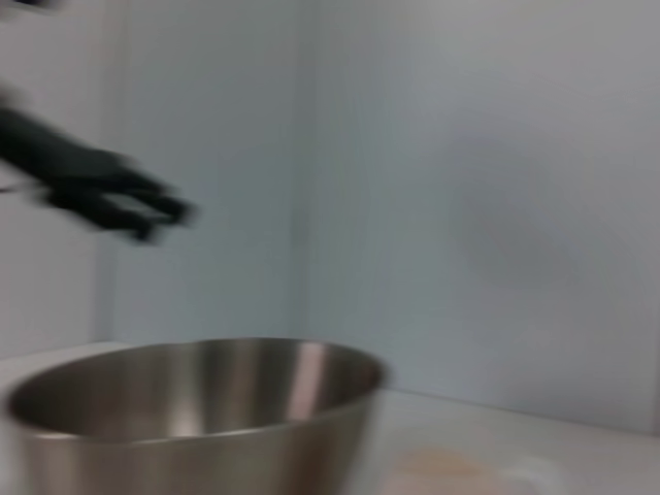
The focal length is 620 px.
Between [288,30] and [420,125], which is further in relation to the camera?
[288,30]

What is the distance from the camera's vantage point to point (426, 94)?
0.628 meters

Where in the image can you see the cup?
(443, 469)

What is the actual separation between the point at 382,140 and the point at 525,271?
20.5cm

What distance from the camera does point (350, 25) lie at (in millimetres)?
686

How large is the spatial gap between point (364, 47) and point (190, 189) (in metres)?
0.311

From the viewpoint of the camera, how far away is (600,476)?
0.452 m

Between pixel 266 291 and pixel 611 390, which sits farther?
pixel 266 291

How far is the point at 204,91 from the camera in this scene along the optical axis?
2.699 ft

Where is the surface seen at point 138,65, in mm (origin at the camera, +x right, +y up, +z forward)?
(-284, 263, 902)

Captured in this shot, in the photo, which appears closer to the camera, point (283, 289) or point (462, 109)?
point (462, 109)

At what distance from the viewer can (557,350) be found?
1.820 feet

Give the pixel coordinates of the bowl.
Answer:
(197,403)

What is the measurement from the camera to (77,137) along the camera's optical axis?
0.931 meters

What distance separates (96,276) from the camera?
3.157 feet

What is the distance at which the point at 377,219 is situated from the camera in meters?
0.663

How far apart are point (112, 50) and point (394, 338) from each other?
0.621 meters

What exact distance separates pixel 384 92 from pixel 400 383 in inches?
12.02

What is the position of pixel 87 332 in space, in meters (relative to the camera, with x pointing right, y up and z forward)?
(-0.382, -0.128, 0.962)
